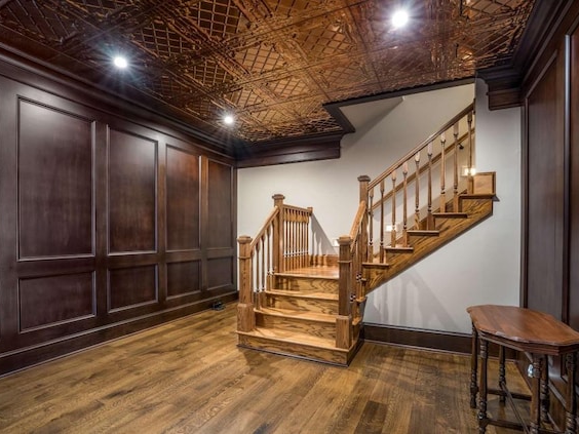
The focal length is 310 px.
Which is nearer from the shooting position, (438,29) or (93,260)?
(438,29)

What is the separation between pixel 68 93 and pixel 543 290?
14.9 ft

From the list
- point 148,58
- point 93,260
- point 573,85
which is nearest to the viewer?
point 573,85

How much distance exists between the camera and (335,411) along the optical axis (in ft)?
7.03

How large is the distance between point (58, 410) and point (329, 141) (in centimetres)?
443

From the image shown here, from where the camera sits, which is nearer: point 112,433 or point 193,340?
point 112,433

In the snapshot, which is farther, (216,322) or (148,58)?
(216,322)

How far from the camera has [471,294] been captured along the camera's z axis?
10.3ft

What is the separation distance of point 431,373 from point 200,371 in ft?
6.66

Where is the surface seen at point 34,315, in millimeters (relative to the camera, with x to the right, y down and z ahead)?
(-2325, 897, 2760)

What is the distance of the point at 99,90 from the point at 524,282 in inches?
182

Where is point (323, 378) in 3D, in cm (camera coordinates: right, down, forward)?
(29, 138, 264)

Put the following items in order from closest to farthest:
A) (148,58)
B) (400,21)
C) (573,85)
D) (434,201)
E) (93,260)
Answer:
1. (573,85)
2. (400,21)
3. (148,58)
4. (93,260)
5. (434,201)

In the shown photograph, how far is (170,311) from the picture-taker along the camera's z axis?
4.19 meters

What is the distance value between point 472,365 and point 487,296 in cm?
117

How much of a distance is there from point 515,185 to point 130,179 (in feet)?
13.6

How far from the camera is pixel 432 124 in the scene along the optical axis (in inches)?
168

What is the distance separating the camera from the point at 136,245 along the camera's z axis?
375 cm

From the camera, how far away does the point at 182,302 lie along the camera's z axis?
4.40 m

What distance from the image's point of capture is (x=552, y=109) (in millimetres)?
2192

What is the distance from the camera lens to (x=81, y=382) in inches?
98.4

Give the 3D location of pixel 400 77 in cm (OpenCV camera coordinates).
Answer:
(112, -140, 313)

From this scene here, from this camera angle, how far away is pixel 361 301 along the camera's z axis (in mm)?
3361
